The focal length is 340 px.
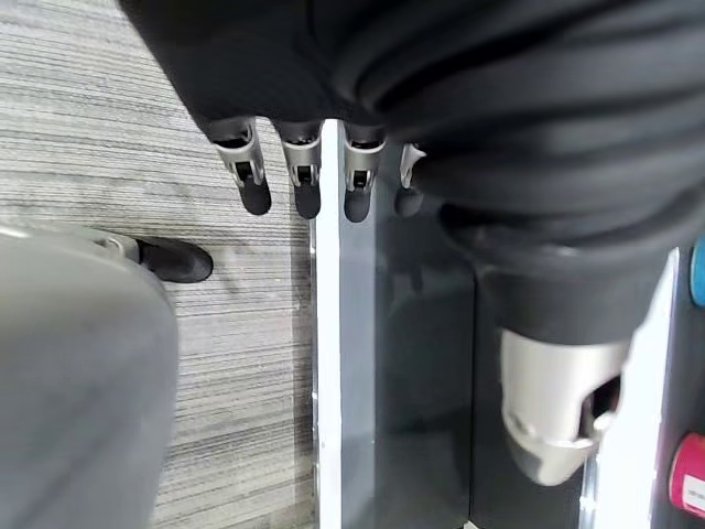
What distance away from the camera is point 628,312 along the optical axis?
0.168ft

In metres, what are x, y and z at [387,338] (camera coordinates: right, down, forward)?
(0.042, 0.086, 0.541)

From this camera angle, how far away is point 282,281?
0.628 metres

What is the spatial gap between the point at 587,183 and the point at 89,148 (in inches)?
25.80

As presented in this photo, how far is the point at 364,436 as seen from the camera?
1.771 ft

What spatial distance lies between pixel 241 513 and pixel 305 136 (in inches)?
27.68

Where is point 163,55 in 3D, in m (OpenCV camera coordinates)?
(-0.039, -0.046, 0.069)

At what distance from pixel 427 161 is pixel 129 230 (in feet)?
1.967

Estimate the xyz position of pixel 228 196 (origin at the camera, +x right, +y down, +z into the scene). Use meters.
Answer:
(-0.223, -0.148, 0.583)

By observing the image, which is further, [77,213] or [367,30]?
[77,213]

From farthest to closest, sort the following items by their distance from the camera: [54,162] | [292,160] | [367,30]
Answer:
[54,162] → [292,160] → [367,30]

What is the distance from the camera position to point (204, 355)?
22.86 inches

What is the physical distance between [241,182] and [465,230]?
12.8 centimetres

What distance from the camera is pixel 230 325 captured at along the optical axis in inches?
23.48

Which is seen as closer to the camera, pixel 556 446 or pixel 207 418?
pixel 556 446

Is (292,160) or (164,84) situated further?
(164,84)

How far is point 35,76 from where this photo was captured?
476mm

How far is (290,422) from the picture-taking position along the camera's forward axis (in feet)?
2.145

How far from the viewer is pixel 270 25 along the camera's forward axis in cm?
5.7

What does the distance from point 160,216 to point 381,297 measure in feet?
1.218

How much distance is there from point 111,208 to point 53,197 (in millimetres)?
72

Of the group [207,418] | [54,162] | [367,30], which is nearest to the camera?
[367,30]

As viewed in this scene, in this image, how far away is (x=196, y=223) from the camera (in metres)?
0.567
